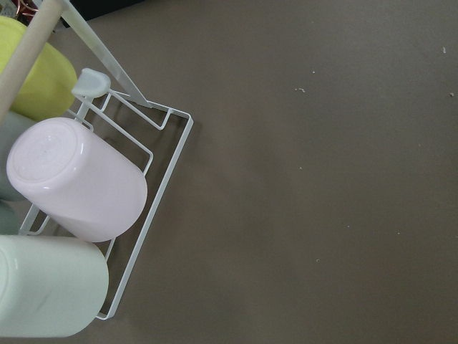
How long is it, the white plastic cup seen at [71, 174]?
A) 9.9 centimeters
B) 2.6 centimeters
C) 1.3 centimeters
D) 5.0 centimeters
A) 9.9 centimeters

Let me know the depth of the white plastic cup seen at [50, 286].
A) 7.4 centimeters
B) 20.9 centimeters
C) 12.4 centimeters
B) 20.9 centimeters

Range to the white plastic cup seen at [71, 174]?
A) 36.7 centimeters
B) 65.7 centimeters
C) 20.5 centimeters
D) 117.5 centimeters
C) 20.5 centimeters

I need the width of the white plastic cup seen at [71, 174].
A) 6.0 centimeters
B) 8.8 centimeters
A) 6.0 centimeters

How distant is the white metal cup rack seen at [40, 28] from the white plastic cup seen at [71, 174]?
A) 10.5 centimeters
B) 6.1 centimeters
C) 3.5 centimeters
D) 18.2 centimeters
A) 10.5 centimeters

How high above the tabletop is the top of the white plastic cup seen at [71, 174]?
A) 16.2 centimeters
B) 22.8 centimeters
A) 16.2 centimeters

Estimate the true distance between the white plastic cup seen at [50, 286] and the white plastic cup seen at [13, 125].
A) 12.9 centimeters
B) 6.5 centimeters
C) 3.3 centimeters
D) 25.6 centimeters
A) 12.9 centimeters

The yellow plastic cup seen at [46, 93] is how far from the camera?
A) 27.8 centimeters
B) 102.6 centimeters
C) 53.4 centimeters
A) 27.8 centimeters

